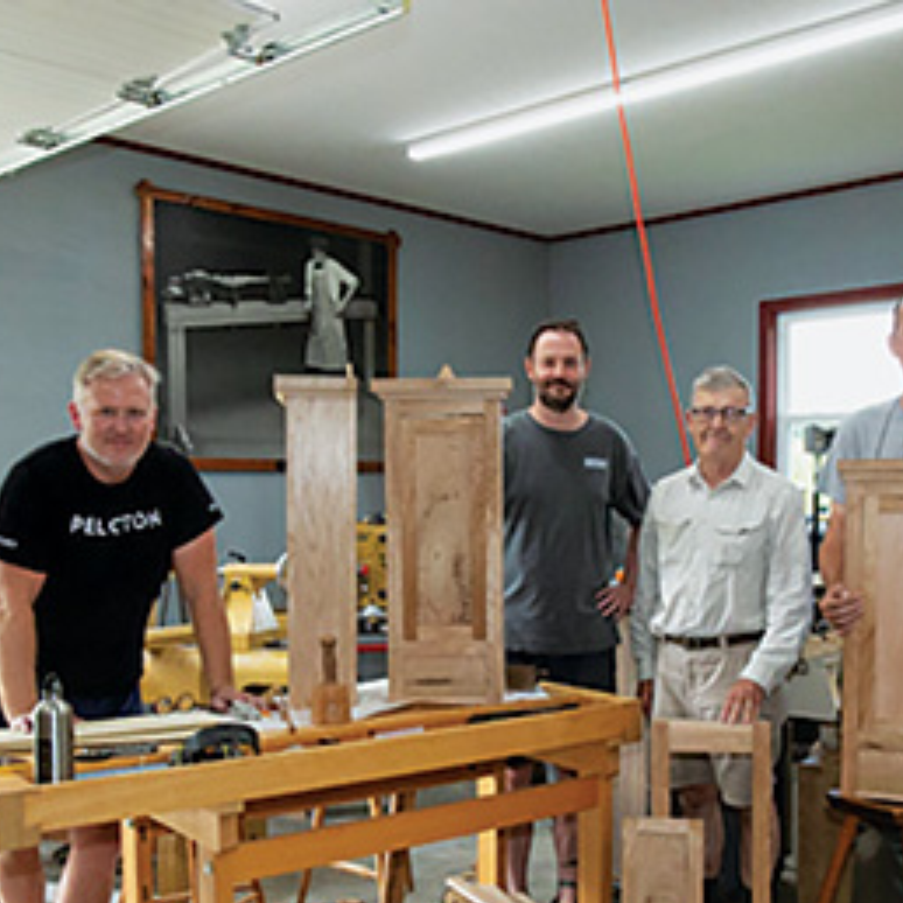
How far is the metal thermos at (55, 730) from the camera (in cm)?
208.4
